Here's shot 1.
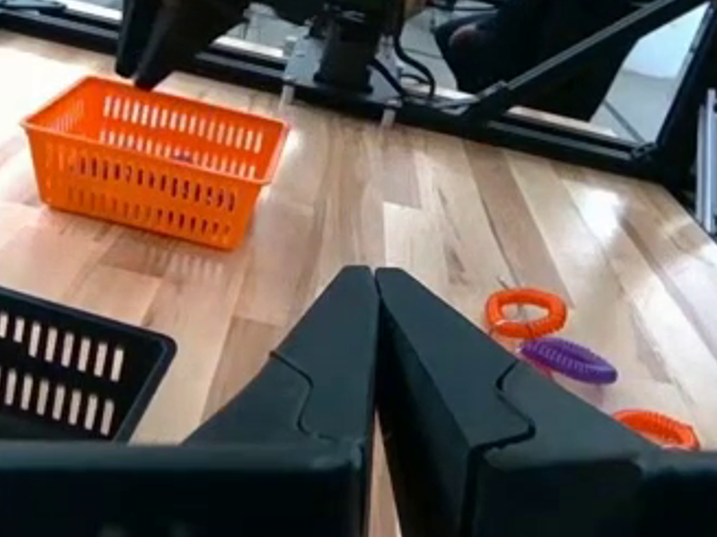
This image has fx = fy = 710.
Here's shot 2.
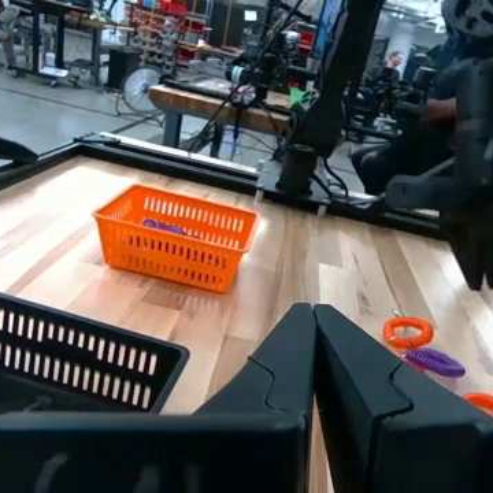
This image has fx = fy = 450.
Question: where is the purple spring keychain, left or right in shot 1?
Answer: right

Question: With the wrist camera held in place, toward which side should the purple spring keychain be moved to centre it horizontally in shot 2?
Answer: left

